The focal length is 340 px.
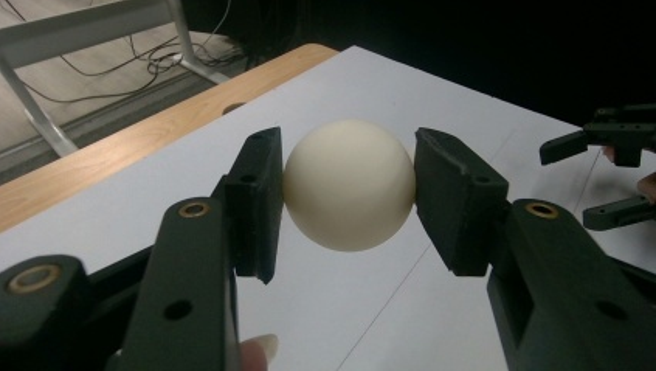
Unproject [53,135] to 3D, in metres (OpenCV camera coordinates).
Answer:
(-1.180, -0.213, 1.430)

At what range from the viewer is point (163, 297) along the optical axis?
0.054 metres

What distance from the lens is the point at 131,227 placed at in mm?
310

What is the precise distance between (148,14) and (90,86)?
537 millimetres

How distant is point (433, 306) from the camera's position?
0.263m

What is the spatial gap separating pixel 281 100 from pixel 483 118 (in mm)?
276

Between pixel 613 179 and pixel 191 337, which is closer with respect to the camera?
pixel 191 337

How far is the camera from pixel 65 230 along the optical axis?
0.307m

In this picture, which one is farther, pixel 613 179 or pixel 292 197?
pixel 613 179

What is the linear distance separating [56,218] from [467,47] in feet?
3.983

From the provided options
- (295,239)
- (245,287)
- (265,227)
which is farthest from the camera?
(295,239)

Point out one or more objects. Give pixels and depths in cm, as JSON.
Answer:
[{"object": "ball", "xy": [349, 185], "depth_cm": 10.1}]

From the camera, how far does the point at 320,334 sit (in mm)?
245

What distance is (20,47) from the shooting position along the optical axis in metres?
1.352

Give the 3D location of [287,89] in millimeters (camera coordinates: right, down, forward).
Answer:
(-60, -142, 497)

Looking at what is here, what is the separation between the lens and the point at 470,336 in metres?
0.248

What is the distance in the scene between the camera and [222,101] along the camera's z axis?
508 mm

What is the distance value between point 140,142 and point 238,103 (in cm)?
14.6
